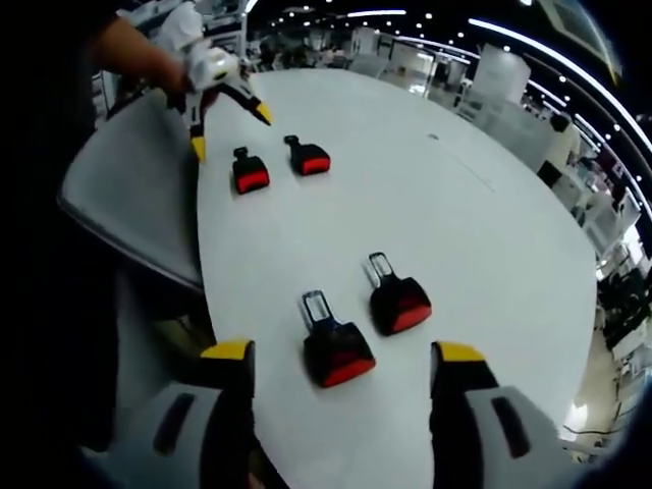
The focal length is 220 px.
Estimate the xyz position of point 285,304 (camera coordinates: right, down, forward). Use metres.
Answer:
(-0.046, 0.053, 0.199)

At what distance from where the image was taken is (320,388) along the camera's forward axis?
0.155m

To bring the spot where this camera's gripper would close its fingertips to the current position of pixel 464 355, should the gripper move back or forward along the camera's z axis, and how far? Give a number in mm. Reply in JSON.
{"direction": "back", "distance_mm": 47}

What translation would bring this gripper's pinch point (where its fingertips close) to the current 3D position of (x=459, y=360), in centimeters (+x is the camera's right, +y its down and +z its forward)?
(5.3, -1.1, -5.0)

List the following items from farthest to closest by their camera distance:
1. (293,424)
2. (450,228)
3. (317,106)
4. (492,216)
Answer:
(317,106) → (492,216) → (450,228) → (293,424)

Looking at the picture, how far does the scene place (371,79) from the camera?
1.157 metres

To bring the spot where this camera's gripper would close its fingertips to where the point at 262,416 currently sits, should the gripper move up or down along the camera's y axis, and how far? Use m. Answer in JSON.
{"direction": "down", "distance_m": 0.079}

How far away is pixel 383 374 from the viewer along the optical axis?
0.545 feet

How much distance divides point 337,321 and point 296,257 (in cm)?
8.5

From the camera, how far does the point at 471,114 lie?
200.2cm

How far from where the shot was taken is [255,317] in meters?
0.187

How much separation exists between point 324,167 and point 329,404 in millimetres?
315

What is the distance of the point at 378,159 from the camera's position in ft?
1.249

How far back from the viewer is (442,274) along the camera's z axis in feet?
0.778

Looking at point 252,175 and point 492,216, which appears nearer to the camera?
point 252,175

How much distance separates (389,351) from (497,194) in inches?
17.74

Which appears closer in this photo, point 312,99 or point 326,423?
point 326,423

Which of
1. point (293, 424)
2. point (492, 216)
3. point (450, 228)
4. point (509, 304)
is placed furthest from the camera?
point (492, 216)

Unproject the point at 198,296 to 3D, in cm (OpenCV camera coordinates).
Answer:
(-15.8, 5.6, 21.0)

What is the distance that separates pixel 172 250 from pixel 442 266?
32.3 centimetres

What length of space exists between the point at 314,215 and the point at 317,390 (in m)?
0.202

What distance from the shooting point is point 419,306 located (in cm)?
17.8

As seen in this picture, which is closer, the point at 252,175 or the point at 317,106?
the point at 252,175

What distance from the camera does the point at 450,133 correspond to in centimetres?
58.7

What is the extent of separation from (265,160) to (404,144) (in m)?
0.321

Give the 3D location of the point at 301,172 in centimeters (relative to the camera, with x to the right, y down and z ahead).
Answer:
(-5.1, -11.9, 32.0)

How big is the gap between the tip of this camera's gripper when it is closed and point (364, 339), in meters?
0.042
